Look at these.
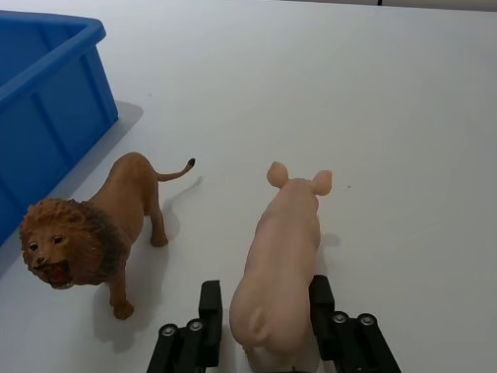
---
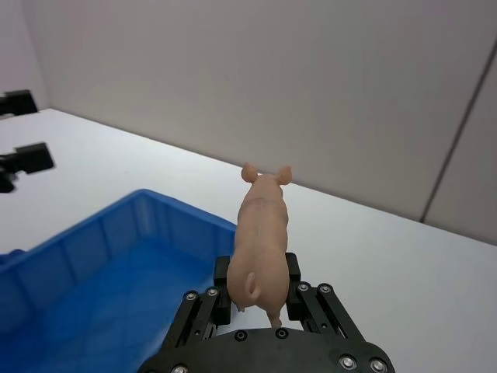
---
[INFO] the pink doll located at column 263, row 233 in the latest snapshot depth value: 6.0 inches
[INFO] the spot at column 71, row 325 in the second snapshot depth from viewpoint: 12.1 inches
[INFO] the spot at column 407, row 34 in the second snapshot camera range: 15.5 inches
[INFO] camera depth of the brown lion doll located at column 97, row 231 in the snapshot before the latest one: 5.7 inches
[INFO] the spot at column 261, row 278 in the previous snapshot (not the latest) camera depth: 6.0 inches
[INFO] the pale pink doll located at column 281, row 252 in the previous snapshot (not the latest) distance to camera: 6.2 inches
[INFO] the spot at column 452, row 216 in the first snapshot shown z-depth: 8.4 inches
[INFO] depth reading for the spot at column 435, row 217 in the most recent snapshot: 18.6 inches
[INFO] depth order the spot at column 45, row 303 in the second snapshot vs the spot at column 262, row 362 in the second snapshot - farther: The spot at column 45, row 303 in the second snapshot
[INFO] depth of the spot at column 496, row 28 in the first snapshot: 14.5 inches
